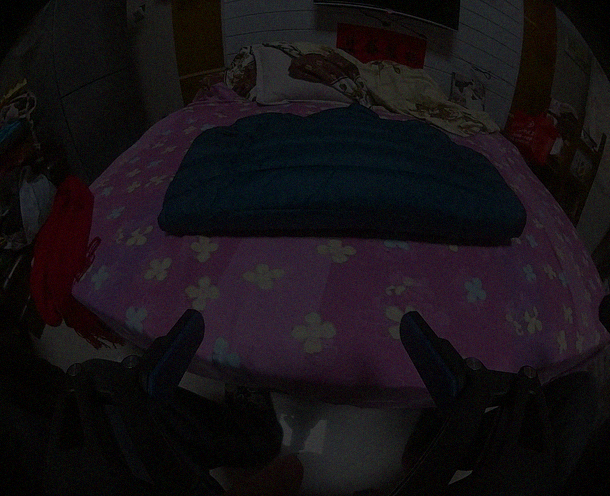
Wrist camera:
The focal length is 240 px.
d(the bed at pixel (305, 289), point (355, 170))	6 inches.
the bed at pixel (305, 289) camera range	10 inches.
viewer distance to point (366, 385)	7 inches.
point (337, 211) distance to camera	10 inches.
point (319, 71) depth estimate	27 inches.
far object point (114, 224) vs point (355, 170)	Point (114, 224).
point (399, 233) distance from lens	12 inches.
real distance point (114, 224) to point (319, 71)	32 inches.
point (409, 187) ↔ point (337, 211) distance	4 inches.
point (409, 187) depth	10 inches.
